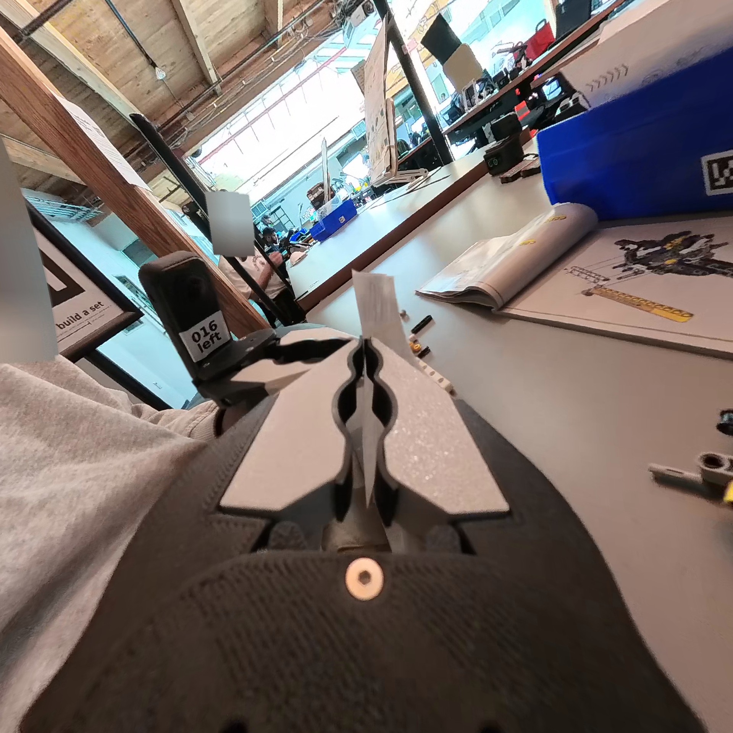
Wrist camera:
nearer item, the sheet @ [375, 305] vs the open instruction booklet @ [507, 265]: sheet
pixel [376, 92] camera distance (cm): 113.8
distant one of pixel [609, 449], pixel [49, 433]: pixel [49, 433]
